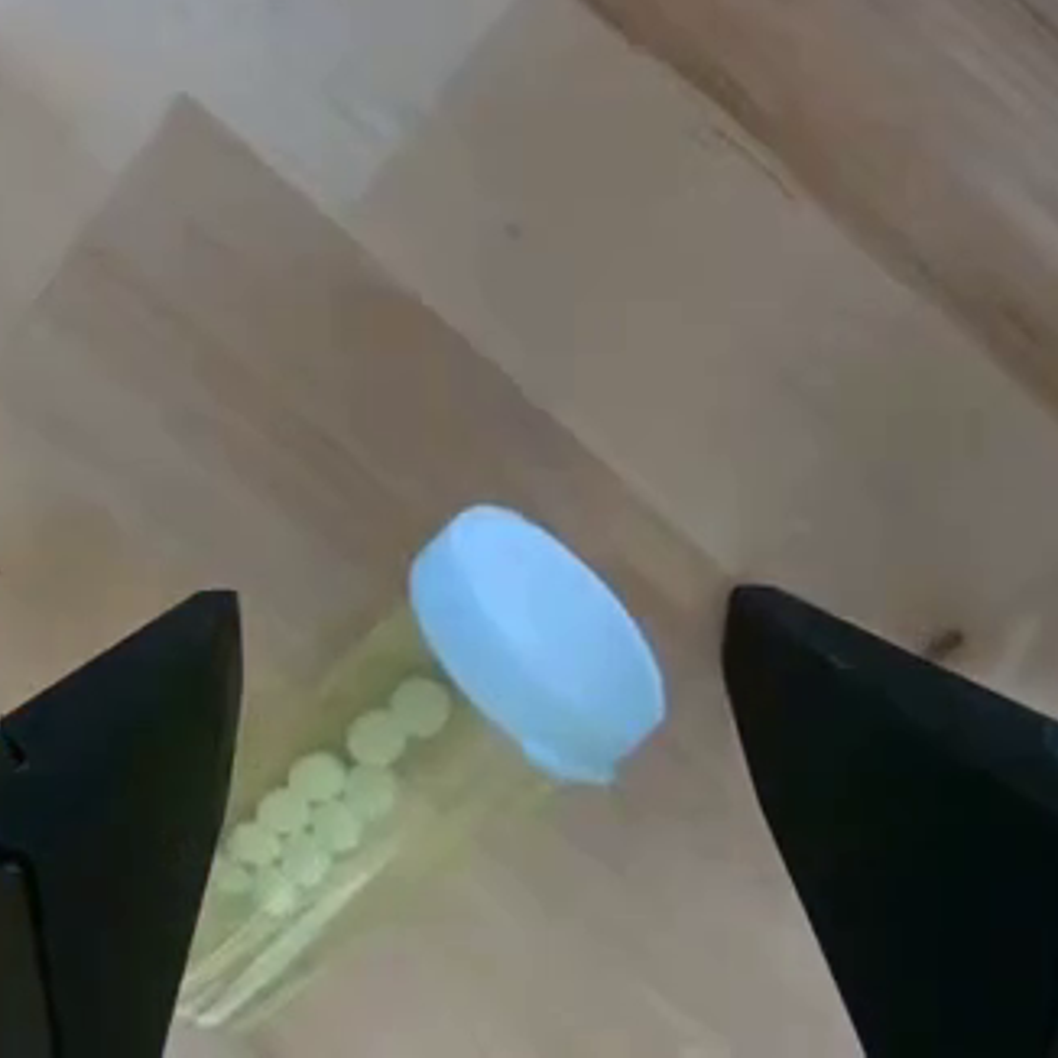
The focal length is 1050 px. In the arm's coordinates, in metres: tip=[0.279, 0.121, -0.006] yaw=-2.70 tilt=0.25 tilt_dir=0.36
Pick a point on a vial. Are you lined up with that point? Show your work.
Vial: at (404, 764)
Where the gripper would land: (513, 640)
Offset right in the picture ≈ -0.012 m
Offset up in the picture ≈ -0.015 m
Picture right, in the arm's axes = (cos(yaw), sin(yaw)) = (cos(-2.70), sin(-2.70)) = (-0.904, -0.427)
Picture up, in the arm's axes = (-sin(yaw), cos(yaw)) = (0.427, -0.904)
Move = offset right × picture right + offset up × picture up = -0.012 × (-0.904, -0.427) + (-0.015) × (0.427, -0.904) = (0.004, 0.019) m
Target = tip + move = (0.279, 0.121) + (0.004, 0.019) = (0.283, 0.140) m
Distance to move = √(0.004² + 0.019²) = 0.019 m
Lined up (within 0.02 m)? 0.019 < 0.02, so yes
